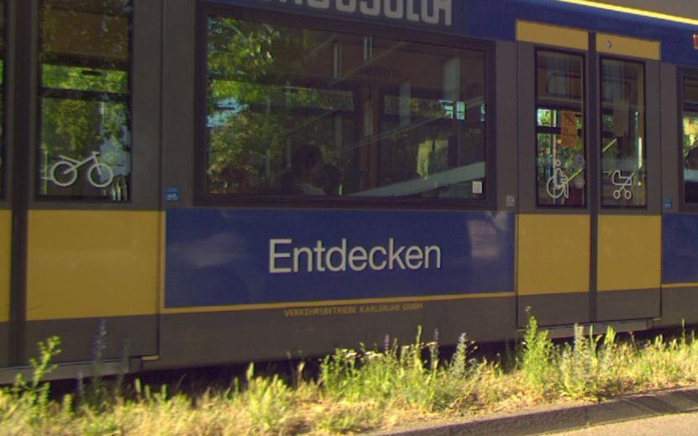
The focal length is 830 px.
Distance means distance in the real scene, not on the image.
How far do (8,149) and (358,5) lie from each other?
7.76 feet

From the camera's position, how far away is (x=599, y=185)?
6866mm

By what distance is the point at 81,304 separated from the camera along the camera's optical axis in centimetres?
519

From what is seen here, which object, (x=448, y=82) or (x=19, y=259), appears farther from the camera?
(x=448, y=82)

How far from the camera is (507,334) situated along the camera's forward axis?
7485 mm

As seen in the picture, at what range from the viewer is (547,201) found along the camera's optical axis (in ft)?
21.5

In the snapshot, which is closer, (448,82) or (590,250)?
(448,82)

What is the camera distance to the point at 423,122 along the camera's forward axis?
601cm

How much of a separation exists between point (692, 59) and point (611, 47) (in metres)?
0.95

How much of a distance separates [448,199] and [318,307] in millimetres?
1241

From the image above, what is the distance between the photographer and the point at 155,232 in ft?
17.5

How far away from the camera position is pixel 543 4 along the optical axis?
21.4 ft

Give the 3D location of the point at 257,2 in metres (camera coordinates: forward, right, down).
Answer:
(5.65, -0.60, -1.39)

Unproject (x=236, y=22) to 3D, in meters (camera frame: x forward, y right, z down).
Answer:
(7.77, -1.01, -1.73)

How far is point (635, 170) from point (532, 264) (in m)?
1.32

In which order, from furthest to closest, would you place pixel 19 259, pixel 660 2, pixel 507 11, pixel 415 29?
pixel 660 2 > pixel 507 11 > pixel 415 29 > pixel 19 259

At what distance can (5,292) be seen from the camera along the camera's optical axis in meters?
5.02

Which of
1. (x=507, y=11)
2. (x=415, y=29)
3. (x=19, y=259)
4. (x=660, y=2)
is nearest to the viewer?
(x=19, y=259)

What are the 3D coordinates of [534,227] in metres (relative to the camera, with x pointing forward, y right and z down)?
(6.48, 1.48, 0.07)

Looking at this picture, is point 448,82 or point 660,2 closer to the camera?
point 448,82

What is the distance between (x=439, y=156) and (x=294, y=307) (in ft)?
4.98

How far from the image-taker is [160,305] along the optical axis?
5366 millimetres

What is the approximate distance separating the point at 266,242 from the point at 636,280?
327 centimetres
